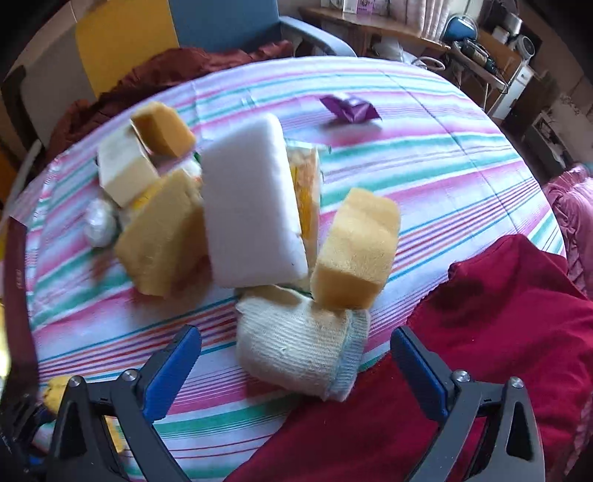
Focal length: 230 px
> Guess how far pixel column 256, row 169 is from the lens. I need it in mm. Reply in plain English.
About 113mm from the camera.
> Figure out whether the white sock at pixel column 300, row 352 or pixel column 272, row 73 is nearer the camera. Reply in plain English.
That would be the white sock at pixel column 300, row 352.
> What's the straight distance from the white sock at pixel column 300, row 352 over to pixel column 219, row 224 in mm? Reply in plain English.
That's roughly 83mm.
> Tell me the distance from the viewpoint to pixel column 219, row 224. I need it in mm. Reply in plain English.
Maybe 126mm.
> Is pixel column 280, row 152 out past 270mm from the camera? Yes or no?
No
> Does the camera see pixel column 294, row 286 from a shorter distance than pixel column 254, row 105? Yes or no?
Yes
